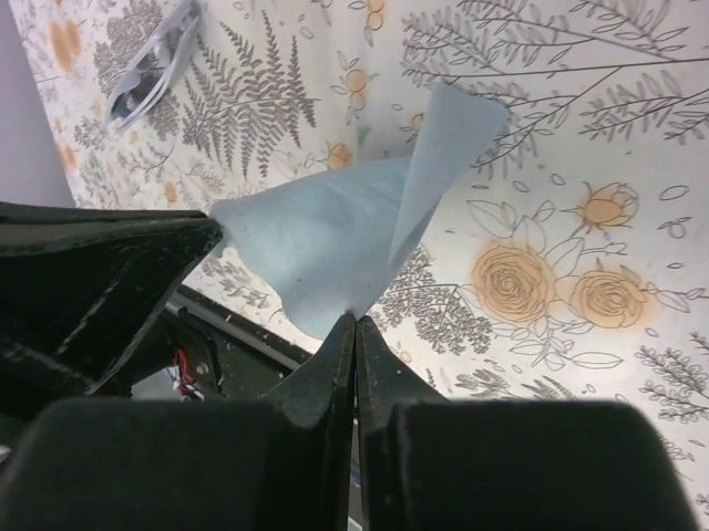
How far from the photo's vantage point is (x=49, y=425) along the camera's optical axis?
1.27 inches

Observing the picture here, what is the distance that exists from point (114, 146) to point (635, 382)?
0.486 meters

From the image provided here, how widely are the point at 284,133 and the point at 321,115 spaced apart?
0.036 metres

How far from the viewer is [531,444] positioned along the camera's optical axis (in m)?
0.031

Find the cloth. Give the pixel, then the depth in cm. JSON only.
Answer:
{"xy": [321, 238], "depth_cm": 16.7}

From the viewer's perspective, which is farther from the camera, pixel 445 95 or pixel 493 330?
pixel 493 330

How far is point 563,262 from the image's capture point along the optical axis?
186 millimetres

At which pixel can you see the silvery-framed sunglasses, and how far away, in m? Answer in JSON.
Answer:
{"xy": [150, 66], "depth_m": 0.299}

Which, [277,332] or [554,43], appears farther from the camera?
[277,332]

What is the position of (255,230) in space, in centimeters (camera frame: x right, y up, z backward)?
(-4.4, 1.7, -18.4)

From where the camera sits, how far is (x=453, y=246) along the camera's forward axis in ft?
0.720

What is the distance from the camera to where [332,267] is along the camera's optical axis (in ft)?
0.538

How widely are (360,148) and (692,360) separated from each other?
0.584 feet

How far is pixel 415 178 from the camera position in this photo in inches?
6.35

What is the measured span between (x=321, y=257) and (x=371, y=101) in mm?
100

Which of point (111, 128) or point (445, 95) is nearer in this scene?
point (445, 95)

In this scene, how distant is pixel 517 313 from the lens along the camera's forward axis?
0.210m

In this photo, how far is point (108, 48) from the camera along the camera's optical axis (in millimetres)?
379

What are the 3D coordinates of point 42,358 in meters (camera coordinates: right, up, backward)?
(-0.107, -0.030, -0.145)
